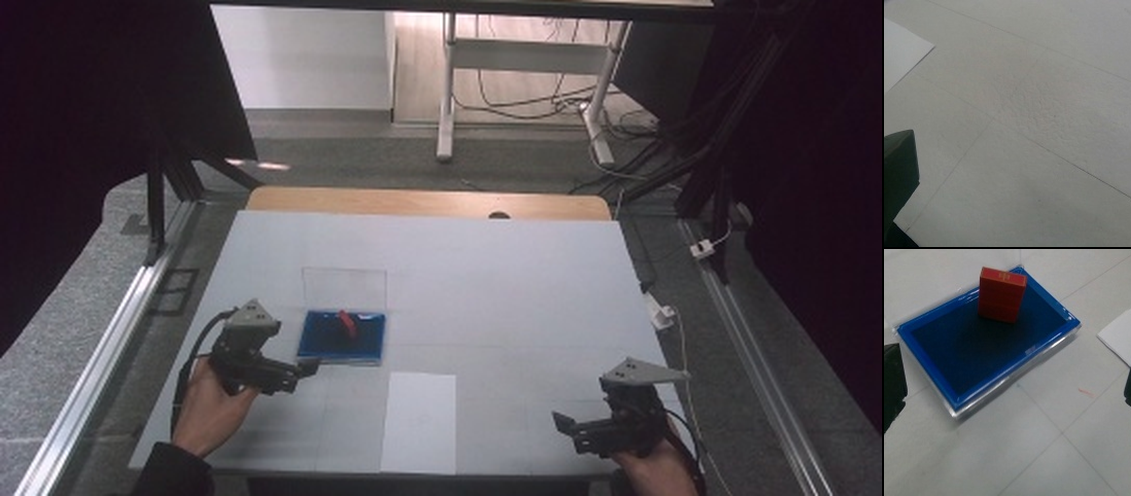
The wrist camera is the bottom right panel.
How far from the camera would you say the small red block seen at 1001,295 is?
Answer:
The photo places the small red block seen at 1001,295 at a depth of 6 in.
Verify: pixel 957,465 has smaller depth from the camera than pixel 921,315. (Y/N)
Answer:
Y.
Depth reading at the blue tray seen at 988,358?
Answer:
From the lens, the blue tray seen at 988,358 is about 7 in away.
Estimate, in the real 3D scene, the distance from the small red block seen at 1001,295 to the blue tray seen at 988,358.
Answer:
The actual distance between the small red block seen at 1001,295 and the blue tray seen at 988,358 is close to 2 in.
